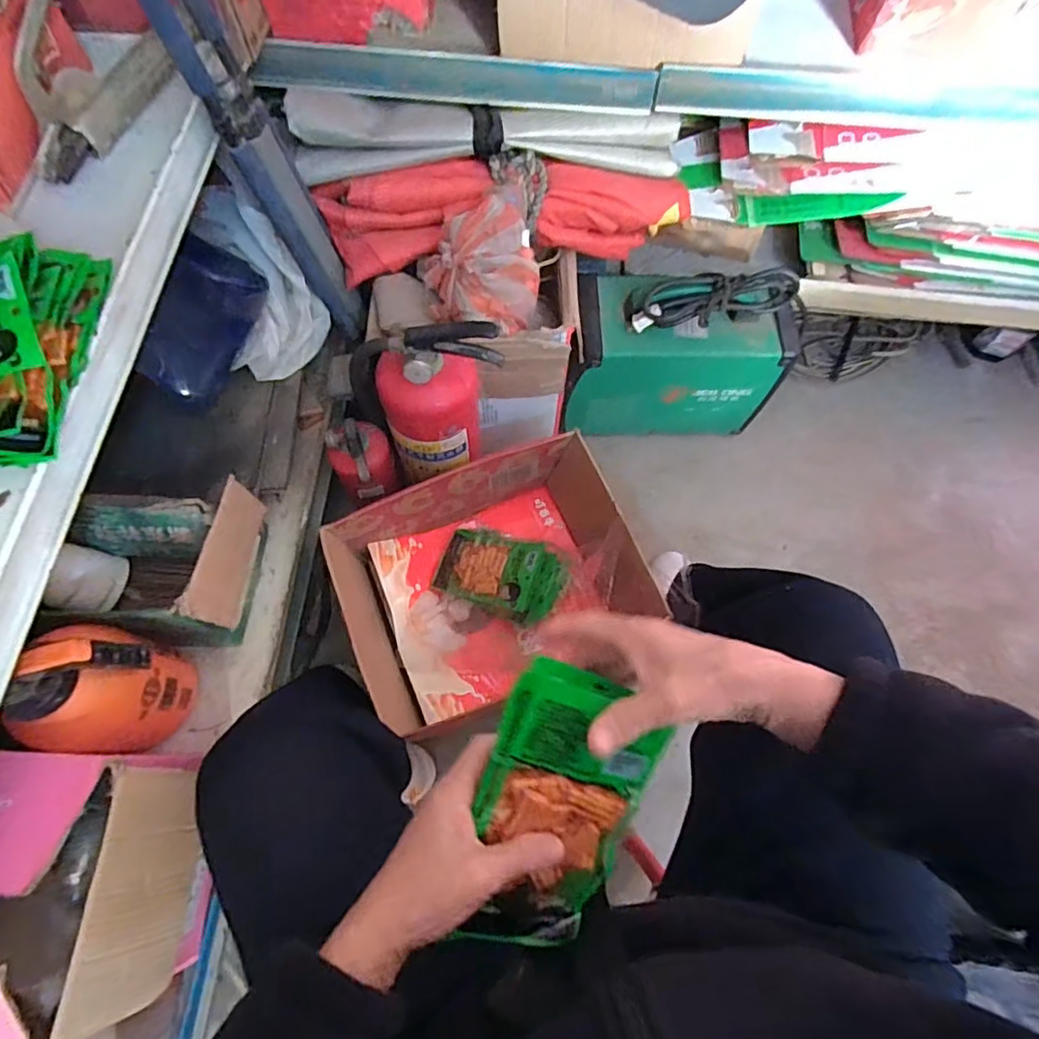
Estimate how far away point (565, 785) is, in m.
0.34
